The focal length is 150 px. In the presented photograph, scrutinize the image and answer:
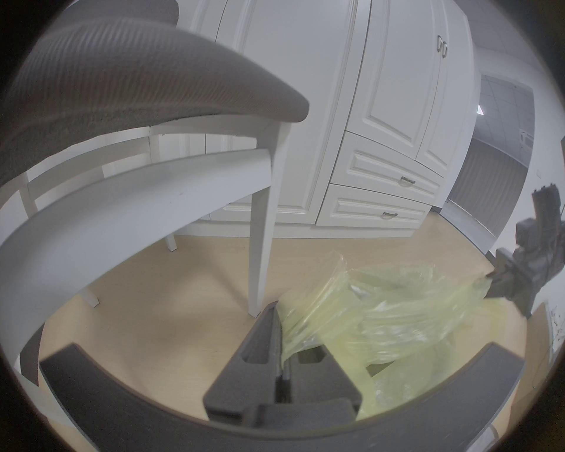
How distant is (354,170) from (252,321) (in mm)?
570

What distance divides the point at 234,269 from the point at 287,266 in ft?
0.586

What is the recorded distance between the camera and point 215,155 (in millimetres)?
88

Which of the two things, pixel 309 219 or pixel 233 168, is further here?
pixel 309 219

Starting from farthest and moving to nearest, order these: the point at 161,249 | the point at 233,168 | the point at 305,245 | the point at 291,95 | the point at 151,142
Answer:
the point at 305,245
the point at 161,249
the point at 151,142
the point at 233,168
the point at 291,95

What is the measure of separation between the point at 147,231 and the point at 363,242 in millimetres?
820

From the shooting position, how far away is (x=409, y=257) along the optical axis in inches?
26.52

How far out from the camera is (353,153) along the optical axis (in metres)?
0.453

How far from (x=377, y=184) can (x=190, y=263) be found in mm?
753

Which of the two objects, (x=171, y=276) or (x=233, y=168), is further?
(x=171, y=276)

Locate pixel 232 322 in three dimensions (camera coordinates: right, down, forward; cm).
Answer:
(-12.5, 24.1, 33.2)

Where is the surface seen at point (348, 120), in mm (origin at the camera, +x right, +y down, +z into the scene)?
(203, -323, 385)

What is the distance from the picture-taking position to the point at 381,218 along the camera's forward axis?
2.188 ft

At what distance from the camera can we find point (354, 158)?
1.520 feet

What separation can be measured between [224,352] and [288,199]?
0.481 meters

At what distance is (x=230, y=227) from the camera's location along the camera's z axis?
1.822ft

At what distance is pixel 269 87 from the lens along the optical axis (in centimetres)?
6.3

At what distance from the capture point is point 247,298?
39.8 cm

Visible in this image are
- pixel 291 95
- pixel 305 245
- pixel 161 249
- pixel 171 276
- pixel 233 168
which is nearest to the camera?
pixel 291 95

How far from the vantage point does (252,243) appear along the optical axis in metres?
0.212

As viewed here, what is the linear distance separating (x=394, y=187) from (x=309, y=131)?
457 millimetres

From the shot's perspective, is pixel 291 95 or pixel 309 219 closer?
pixel 291 95

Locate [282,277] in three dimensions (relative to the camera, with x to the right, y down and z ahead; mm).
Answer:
(-1, 167, 478)
